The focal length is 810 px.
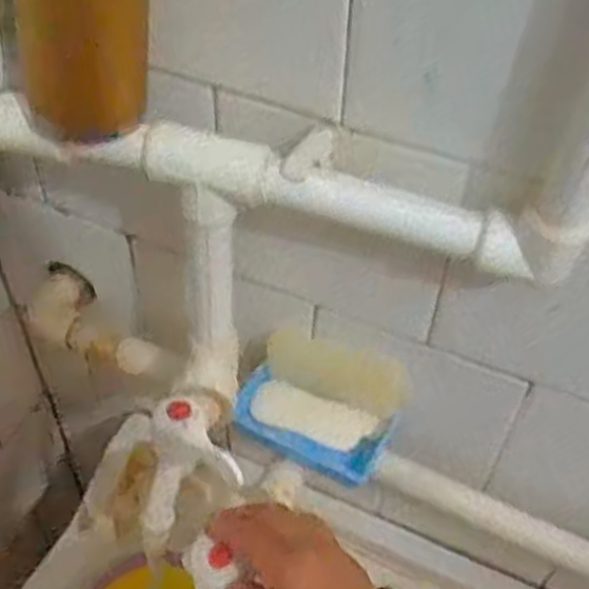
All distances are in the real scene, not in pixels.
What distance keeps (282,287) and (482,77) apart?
225 mm

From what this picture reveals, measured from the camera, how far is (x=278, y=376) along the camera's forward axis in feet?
1.98

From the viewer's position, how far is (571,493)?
565 millimetres

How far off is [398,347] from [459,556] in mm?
260

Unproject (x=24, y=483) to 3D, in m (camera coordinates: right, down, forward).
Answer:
(-0.288, 0.201, 0.854)

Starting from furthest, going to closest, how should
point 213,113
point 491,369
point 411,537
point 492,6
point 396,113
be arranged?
point 411,537 → point 491,369 → point 213,113 → point 396,113 → point 492,6

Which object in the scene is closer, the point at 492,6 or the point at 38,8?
the point at 492,6

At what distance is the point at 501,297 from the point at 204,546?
0.759ft

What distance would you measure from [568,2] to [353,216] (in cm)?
16.5

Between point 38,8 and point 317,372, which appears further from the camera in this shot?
point 317,372

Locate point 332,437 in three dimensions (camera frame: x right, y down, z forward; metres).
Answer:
(0.028, 0.107, 0.598)

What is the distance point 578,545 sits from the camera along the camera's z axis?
56.0cm

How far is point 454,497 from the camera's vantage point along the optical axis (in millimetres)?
603

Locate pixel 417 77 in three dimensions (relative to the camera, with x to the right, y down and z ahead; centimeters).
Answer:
(6.0, -10.6, 40.1)

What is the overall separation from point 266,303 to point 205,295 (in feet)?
0.27

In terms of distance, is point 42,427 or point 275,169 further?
point 42,427

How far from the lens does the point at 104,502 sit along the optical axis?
757 millimetres

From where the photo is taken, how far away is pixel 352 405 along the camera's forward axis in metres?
0.59

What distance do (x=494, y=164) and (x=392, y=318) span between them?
15.7 centimetres

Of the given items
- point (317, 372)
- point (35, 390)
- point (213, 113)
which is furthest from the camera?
point (35, 390)

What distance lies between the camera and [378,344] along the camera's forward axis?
557mm

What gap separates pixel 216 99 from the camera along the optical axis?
0.47 meters

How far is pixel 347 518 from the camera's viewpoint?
2.402ft
